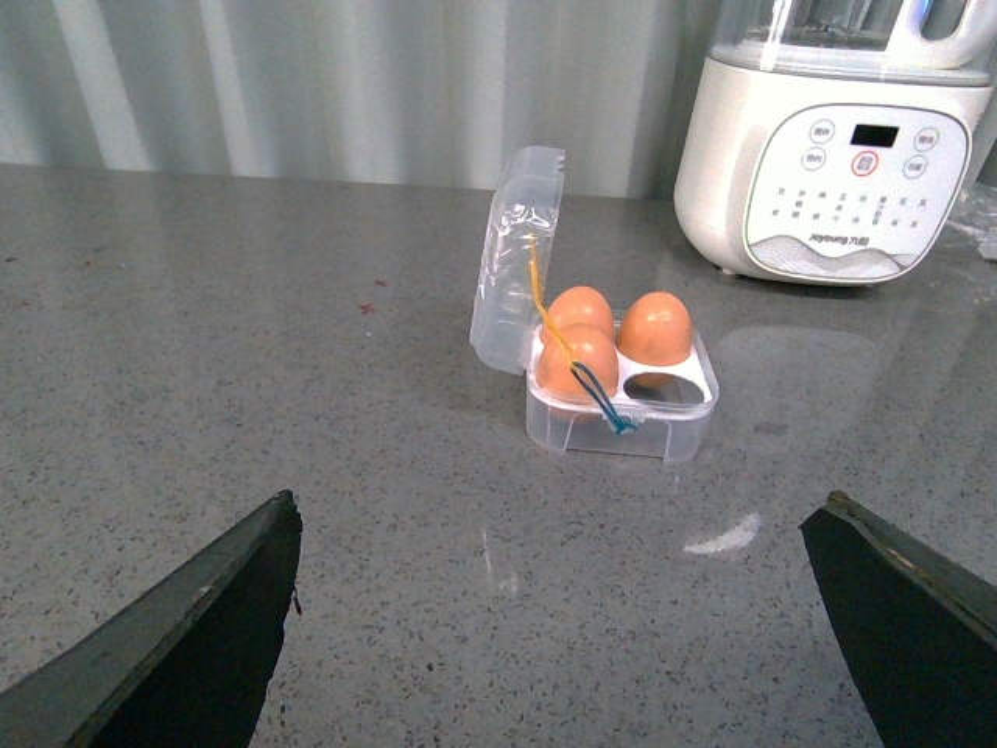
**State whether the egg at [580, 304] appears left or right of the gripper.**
right

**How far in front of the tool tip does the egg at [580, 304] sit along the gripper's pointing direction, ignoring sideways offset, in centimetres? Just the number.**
24.4

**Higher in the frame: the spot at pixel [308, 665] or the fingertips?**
the fingertips

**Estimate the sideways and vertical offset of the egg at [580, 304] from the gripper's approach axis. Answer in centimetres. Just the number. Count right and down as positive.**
(3.7, 6.6)

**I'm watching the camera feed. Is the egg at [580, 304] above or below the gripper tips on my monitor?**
above

